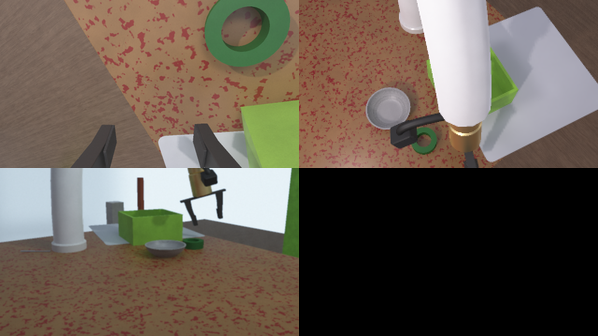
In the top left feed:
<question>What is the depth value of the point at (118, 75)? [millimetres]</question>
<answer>196 mm</answer>
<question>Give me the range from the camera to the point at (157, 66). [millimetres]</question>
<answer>180 mm</answer>
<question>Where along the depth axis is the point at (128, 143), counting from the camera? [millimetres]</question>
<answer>1570 mm</answer>
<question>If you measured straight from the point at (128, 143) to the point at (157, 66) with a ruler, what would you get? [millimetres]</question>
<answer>1505 mm</answer>
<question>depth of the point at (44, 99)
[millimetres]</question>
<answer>1609 mm</answer>
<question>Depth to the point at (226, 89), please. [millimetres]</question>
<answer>171 mm</answer>
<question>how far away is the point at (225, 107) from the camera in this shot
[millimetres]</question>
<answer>178 mm</answer>
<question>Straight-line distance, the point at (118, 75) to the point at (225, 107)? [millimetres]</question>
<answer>116 mm</answer>
